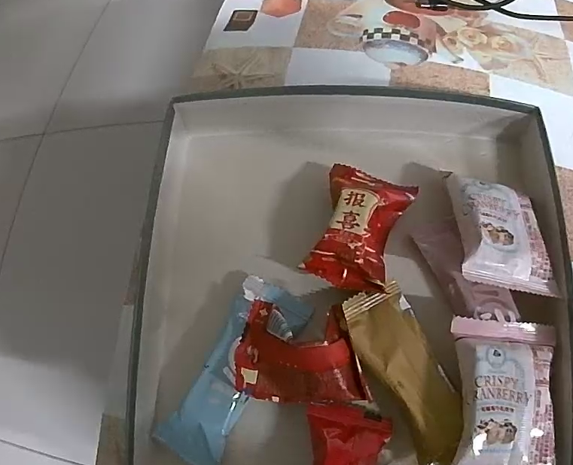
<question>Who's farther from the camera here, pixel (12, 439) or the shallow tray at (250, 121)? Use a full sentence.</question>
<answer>Between pixel (12, 439) and the shallow tray at (250, 121), the object deeper in the scene is pixel (12, 439).</answer>
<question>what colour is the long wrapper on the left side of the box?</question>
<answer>It's light blue.</answer>
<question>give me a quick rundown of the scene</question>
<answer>An open shallow box with a pale interior and dark rim holds a handful of individually wrapped snacks. It sits on a patterned surface with a cup printed on it, and there are light grey tiles off to the left. A bit of black cable shows at the top right.</answer>
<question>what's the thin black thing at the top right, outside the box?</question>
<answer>a cable</answer>
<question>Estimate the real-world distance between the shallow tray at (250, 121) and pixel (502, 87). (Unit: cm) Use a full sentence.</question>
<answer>The segment joining the shallow tray at (250, 121) and pixel (502, 87) has a length of 16.6cm.</answer>
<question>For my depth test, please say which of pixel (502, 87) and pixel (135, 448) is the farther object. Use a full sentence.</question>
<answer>Comparing pixel (135, 448) and pixel (502, 87), the more distant object is pixel (502, 87).</answer>
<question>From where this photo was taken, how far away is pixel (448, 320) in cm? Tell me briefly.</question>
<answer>In this image, the depth of pixel (448, 320) is roughly 21.8cm.</answer>
